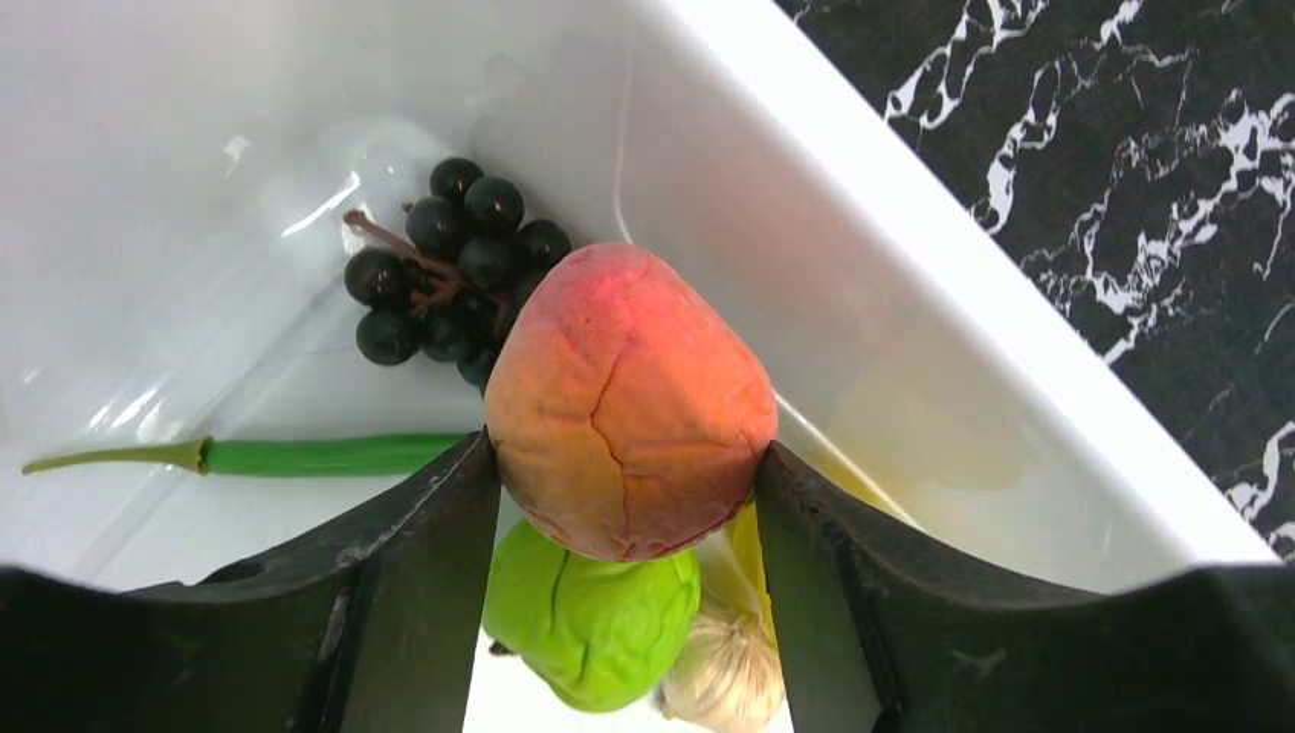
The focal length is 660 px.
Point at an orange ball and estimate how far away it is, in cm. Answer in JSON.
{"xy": [631, 408], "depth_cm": 11.8}
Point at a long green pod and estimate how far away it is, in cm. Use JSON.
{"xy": [393, 454], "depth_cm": 21.6}
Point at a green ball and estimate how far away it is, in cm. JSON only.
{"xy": [591, 617], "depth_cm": 18.0}
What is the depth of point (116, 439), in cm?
20.3
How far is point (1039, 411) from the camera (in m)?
0.13
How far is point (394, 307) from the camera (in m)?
0.20
